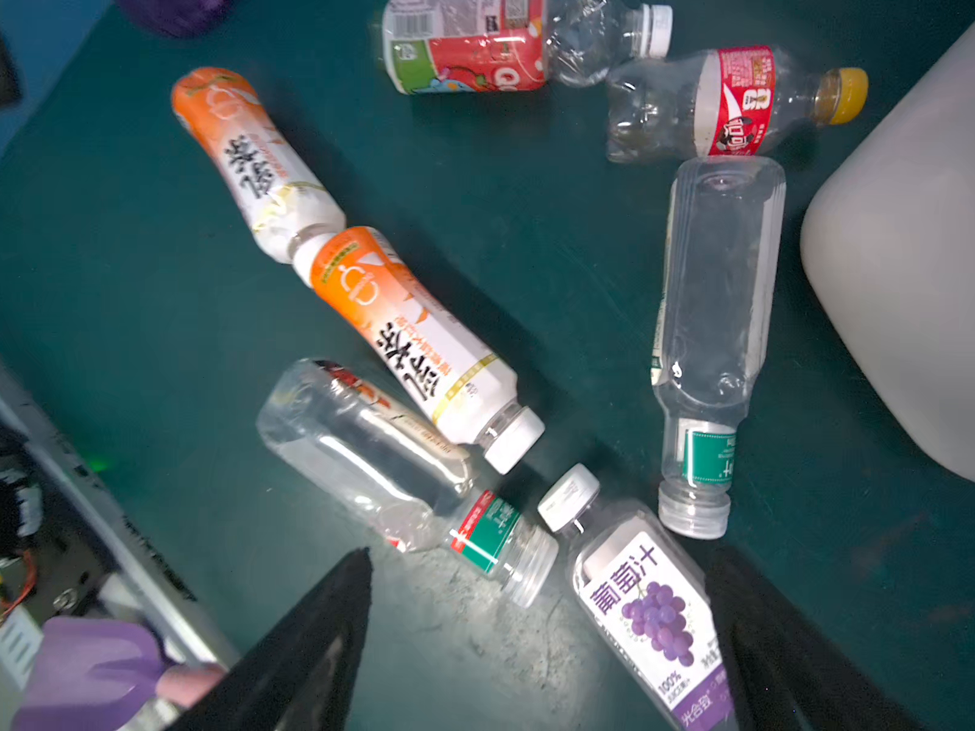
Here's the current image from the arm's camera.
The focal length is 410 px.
After rotating the image 180 degrees, is the purple shovel at (89, 670) on the right or left of the grape-juice bottle at (647, 620)?

right

If the gripper moved a little to the right in this view, would it get closer to the yellow-capped bottle at (735, 101)?

yes

Suppose the photo is turned upside down. Does the grape-juice bottle at (647, 620) end up nearer the bottom than the yellow-capped bottle at (735, 101)?

no

Would the purple shovel at (89, 670) be on the right or left hand side of a person facing the camera head-on?

right

Scanning this image left to right, as in English, would you reach the grape-juice bottle at (647, 620) before or after the centre?

after

